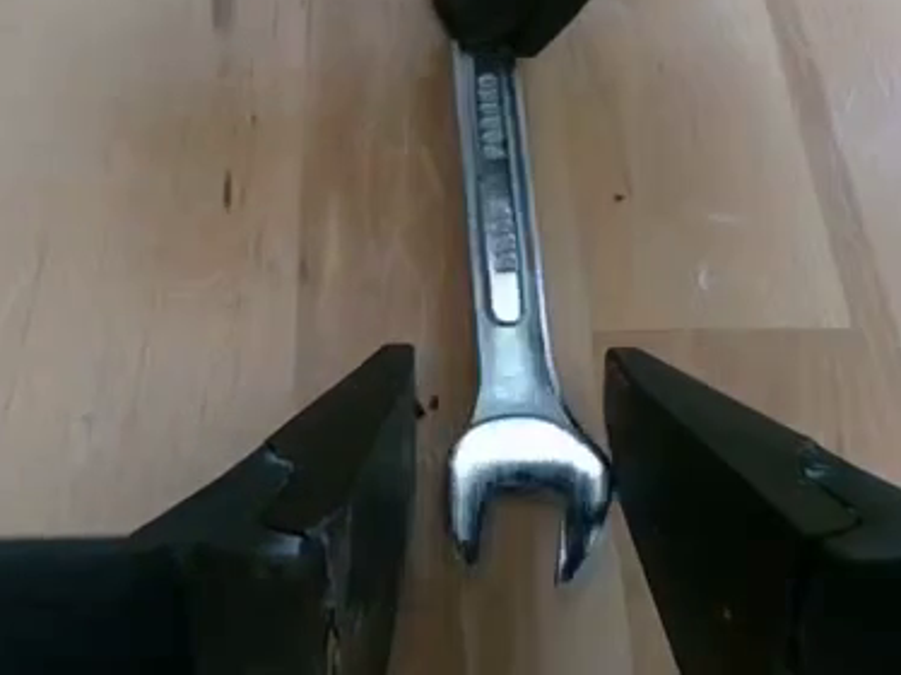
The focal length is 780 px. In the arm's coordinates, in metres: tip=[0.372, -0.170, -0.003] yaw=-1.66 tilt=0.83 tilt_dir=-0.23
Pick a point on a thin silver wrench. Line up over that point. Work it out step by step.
Thin silver wrench: at (499, 218)
Spot straight below the gripper: (516, 385)
Error right in the picture: about -0.001 m
Error up in the picture: about 0.027 m
Picture right, in the arm's axes = (cos(yaw), sin(yaw)) = (cos(-1.66), sin(-1.66)) = (-0.089, -0.996)
Picture up, in the arm's axes = (-sin(yaw), cos(yaw)) = (0.996, -0.089)
Move = error right * picture right + error up * picture up = -0.001 * (-0.089, -0.996) + 0.027 * (0.996, -0.089) = (0.027, -0.001) m
Target = tip + move = (0.372, -0.170) + (0.027, -0.001) = (0.399, -0.171) m
Length of the move = sqrt(0.027^2 + (-0.001)^2) = 0.027 m
Lined up to begin with (within 0.02 m)? 0.027 >= 0.02, so no
